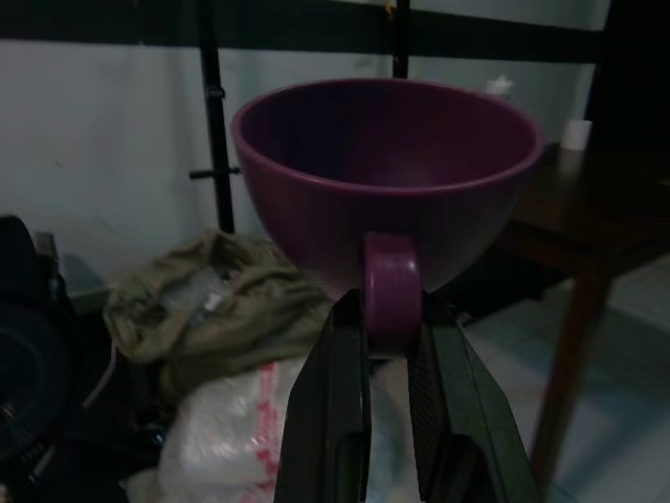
Nearer to camera: the point at (262, 133), or the point at (224, 436)? Answer: That would be the point at (262, 133).
Check whether the distance from the camera to the point at (466, 468) exceeds 4 cm. Answer: yes
Which lies at the greater depth: the point at (469, 396) or the point at (21, 422)? Answer: It would be the point at (21, 422).
At what distance from the camera does the point at (492, 386) appear? Answer: Somewhere near 7.6 cm.
